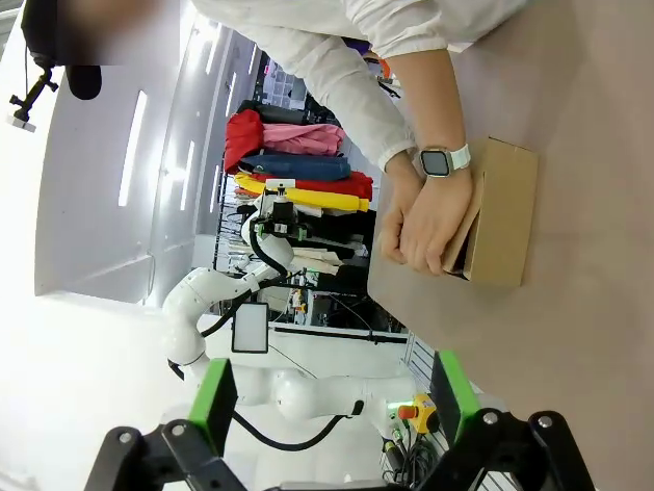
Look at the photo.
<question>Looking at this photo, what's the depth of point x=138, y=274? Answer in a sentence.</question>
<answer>Looking through the camera, point x=138, y=274 is about 379.1 cm away.</answer>
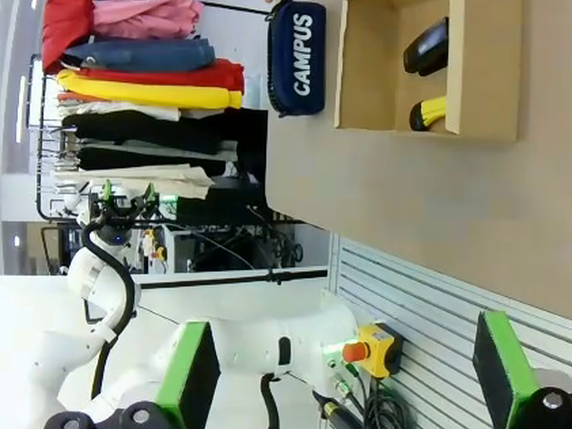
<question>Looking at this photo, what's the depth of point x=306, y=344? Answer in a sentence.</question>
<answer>Looking through the camera, point x=306, y=344 is about 95.9 cm away.</answer>
